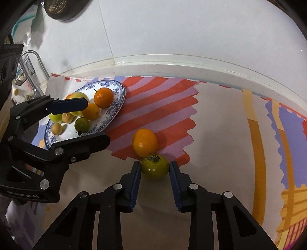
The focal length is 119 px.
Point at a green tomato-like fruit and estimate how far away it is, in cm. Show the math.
Position in the image: (155, 167)
Edges: (155, 154), (155, 179)
Span in the image = 179 - 154 = 25 px
Real span: about 2.5 cm
Depth = focal length * real span / span in the image = 119 * 2.5 / 25 = 11.9 cm
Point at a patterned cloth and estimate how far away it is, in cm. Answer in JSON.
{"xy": [220, 134], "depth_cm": 15.2}
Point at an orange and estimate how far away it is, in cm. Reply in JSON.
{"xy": [145, 142], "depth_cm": 13.2}
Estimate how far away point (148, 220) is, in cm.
10.0
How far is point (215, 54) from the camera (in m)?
0.172
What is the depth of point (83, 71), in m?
0.293
